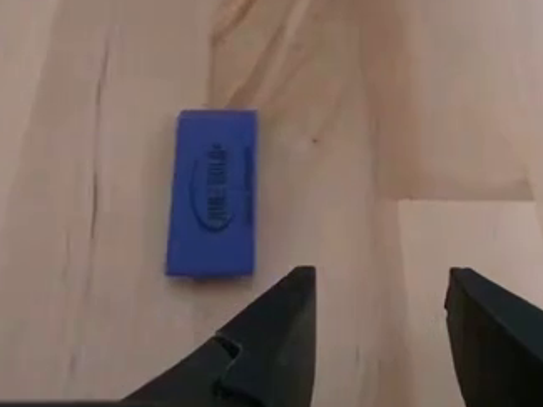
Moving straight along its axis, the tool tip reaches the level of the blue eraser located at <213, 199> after 0.029 m.
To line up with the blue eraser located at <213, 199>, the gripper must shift left.
